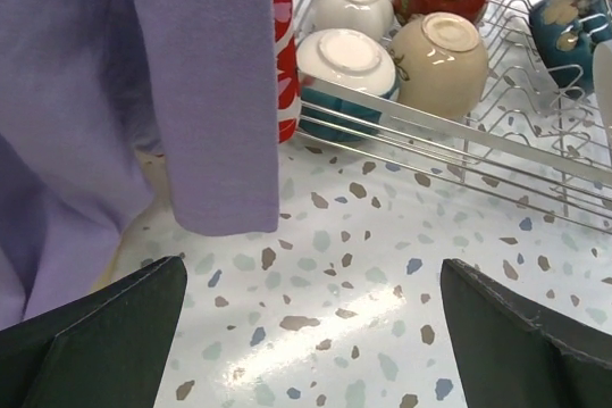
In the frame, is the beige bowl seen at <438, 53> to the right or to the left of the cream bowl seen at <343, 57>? Right.
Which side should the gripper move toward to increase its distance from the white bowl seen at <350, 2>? Left.
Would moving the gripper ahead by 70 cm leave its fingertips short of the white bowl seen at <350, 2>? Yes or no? No.
